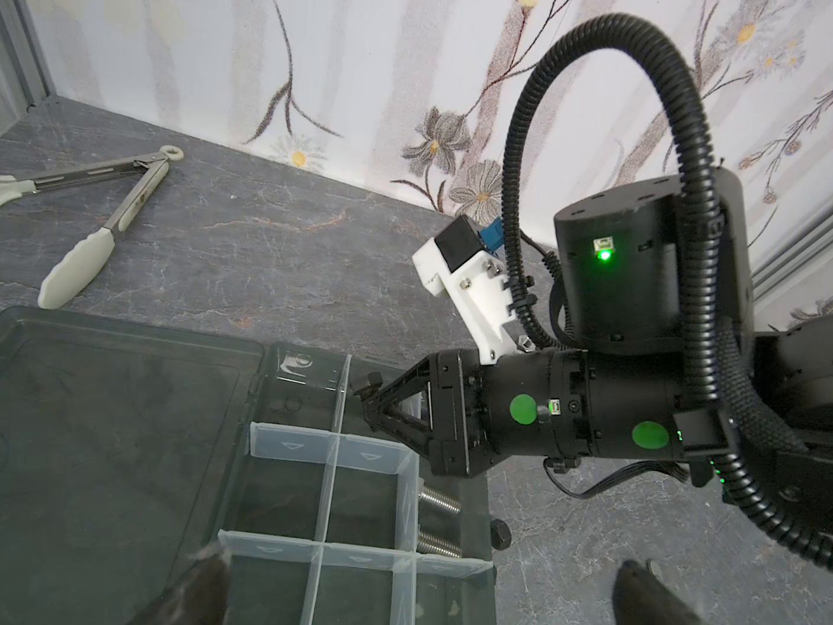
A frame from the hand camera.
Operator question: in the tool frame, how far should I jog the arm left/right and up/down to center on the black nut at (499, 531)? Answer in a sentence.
The alignment correction needed for the black nut at (499, 531) in the end effector's frame is 7.3 centimetres right and 20.4 centimetres down.

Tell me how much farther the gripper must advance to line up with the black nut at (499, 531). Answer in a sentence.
Along the gripper's pointing direction, the black nut at (499, 531) lies ahead of the fingertips by 18.6 centimetres.

